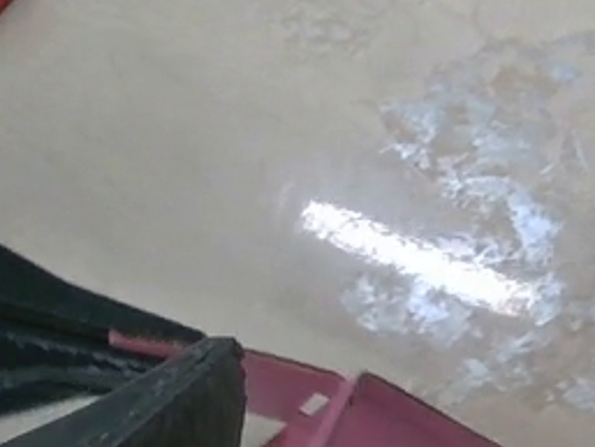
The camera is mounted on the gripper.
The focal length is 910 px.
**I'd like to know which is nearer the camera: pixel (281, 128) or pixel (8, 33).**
pixel (281, 128)

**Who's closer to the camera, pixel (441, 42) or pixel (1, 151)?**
pixel (441, 42)

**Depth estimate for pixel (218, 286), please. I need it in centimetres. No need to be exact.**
43 cm

